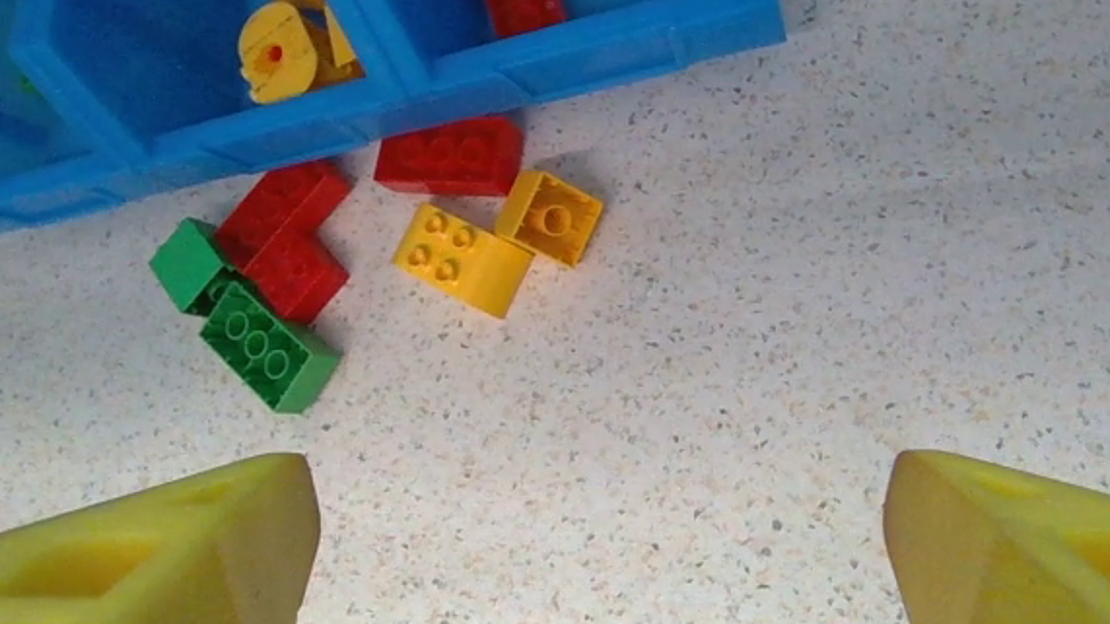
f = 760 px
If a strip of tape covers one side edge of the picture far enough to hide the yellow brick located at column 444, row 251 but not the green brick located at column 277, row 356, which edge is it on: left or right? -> Right.
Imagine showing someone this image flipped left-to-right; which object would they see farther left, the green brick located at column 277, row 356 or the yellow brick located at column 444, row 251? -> The yellow brick.
